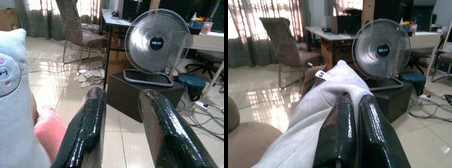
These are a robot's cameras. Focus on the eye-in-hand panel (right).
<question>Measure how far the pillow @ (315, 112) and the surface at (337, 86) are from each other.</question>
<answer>2.7 cm.</answer>
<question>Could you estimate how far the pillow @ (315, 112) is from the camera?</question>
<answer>11.4 cm.</answer>
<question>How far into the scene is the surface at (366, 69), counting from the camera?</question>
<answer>110.8 cm.</answer>
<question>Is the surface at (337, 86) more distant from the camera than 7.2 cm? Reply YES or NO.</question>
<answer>YES.</answer>
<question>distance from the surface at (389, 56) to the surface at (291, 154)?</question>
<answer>111.6 cm.</answer>
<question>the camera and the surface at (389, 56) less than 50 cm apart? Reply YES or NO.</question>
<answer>NO.</answer>
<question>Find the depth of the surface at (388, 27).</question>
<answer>107.1 cm.</answer>
